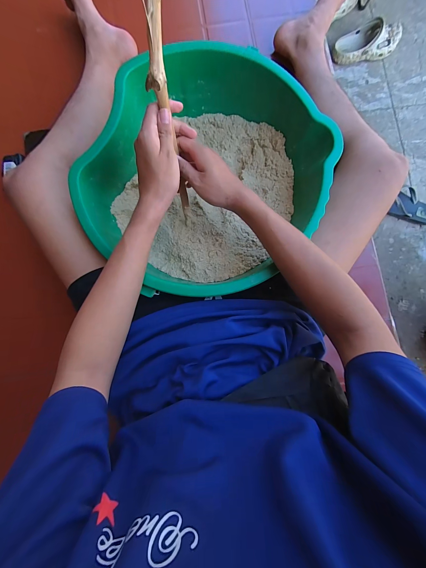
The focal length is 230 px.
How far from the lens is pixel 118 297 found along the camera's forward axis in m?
0.335

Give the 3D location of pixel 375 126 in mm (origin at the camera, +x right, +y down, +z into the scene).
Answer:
(660, -641, 948)

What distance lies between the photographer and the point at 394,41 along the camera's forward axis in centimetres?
93.7

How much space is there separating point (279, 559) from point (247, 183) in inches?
21.63

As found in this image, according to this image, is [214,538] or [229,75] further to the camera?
[229,75]

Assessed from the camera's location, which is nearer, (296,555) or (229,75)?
(296,555)

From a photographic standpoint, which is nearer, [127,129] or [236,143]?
[127,129]

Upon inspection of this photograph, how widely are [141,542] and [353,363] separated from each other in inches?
10.30

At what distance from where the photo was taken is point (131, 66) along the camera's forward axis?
0.417 meters

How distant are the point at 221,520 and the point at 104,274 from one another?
303mm

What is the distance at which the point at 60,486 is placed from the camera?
20.7cm

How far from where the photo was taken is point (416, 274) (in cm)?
85.2

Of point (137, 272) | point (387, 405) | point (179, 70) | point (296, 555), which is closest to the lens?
point (296, 555)

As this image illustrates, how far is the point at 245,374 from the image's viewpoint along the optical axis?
0.351m

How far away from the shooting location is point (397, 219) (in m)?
0.883

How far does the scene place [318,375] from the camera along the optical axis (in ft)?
1.153

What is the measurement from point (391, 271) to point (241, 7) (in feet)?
3.195

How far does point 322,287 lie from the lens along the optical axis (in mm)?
316

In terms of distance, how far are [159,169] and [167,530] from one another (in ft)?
1.294

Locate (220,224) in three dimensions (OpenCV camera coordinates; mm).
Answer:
(15, -124, 490)

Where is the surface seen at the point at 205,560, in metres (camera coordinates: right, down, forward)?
(-0.006, 0.205, 0.173)

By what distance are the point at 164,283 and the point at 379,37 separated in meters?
1.308

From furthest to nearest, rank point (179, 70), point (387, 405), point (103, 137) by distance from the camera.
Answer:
point (179, 70)
point (103, 137)
point (387, 405)
